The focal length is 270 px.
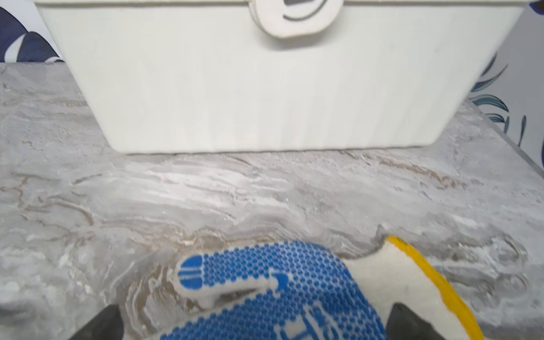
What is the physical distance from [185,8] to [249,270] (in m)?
0.157

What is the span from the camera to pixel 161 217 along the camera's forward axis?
203 mm

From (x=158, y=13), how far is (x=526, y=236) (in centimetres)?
30.0

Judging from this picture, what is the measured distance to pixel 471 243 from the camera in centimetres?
20.7

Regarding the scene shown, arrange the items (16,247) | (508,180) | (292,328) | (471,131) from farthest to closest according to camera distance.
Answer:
(471,131) > (508,180) > (16,247) > (292,328)

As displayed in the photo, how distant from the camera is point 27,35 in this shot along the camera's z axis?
1.236 feet

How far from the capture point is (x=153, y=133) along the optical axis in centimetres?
22.7

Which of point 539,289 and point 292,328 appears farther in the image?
point 539,289

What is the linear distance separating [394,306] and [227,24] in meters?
0.166

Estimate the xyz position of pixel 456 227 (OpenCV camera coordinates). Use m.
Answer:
(0.142, 0.041, 0.216)

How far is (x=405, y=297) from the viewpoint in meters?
0.172

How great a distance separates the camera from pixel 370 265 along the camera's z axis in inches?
7.29

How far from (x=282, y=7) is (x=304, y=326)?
0.566ft

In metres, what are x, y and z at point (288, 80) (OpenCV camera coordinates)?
(0.011, -0.063, 0.204)

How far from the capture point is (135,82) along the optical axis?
19.2cm

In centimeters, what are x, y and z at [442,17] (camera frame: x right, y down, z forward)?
(11.1, -9.3, 18.1)

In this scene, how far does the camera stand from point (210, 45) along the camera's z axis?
178 millimetres

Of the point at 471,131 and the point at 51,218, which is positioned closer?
the point at 51,218

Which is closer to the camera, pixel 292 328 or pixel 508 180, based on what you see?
pixel 292 328

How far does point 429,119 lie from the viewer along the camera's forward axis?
0.800 feet

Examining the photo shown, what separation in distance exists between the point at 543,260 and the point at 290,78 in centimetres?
21.7

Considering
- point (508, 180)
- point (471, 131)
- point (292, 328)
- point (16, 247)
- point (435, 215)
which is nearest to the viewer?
point (292, 328)

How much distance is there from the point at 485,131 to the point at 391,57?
0.591 ft
